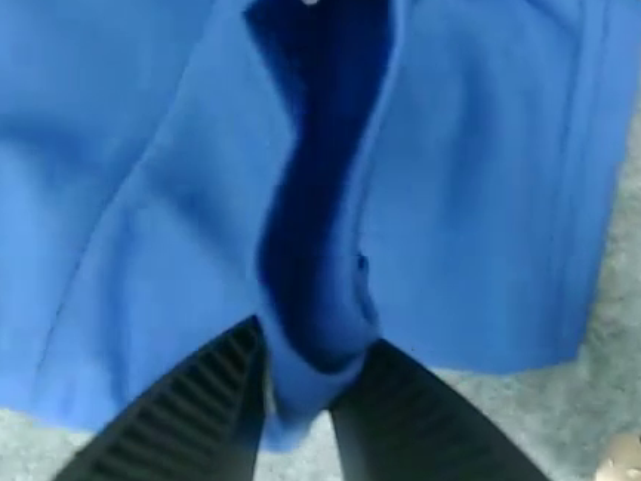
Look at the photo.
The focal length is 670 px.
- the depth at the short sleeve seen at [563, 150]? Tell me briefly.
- Around 0.166m.
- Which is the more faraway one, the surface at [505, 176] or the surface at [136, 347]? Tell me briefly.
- The surface at [136, 347] is further.
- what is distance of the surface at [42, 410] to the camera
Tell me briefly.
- The camera is 0.211m from the surface at [42, 410].
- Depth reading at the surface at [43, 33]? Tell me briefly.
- 0.170m.
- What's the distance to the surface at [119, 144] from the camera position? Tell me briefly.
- The camera is 0.179m from the surface at [119, 144].
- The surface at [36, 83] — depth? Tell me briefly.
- Approximately 0.175m.
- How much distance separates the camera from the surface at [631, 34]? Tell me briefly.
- I'd estimate 0.161m.
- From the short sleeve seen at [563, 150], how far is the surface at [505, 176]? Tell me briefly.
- They're about 0.015m apart.
